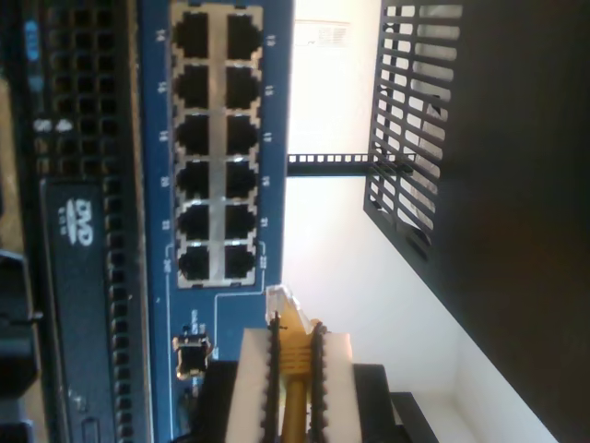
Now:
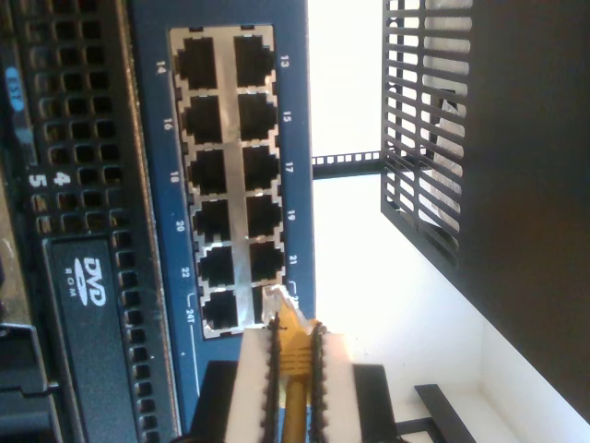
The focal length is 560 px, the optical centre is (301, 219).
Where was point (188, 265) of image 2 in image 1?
[169, 218]
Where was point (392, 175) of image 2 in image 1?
[376, 175]
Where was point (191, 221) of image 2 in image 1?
[174, 178]
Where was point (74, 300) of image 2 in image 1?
[63, 238]
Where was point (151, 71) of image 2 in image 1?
[152, 38]
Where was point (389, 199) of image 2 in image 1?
[372, 199]
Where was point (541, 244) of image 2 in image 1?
[504, 244]
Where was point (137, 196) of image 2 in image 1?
[129, 148]
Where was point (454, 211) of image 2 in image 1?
[430, 211]
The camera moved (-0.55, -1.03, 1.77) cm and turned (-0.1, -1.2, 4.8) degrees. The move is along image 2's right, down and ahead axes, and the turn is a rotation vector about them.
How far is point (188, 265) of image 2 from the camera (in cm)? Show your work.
Match in image 1: (169, 218)
Lens distortion: small
With the camera's turn undone = (169, 218) rotated by (0.1, 1.2, -4.8) degrees = (182, 228)
Parallax in y = 228 - 265 = -37 px
Pixels from centre = 228 - 219 = 9 px
Depth = (focal length * move down - pixels from centre * move ahead) / parallax = (560 * (-1.03) - 9 * 1.77) / (-37) = (-576.8 - 15.93) / (-37) = -592.73 / (-37) = 16.0 cm
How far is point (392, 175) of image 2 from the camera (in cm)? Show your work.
Match in image 1: (376, 175)
Lens distortion: small
With the camera's turn undone = (376, 175) rotated by (0.1, 1.2, -4.8) degrees = (384, 167)
Parallax in x = 384 - 392 = -8 px, too small to triangulate
Estimated depth ~ 58.1 cm
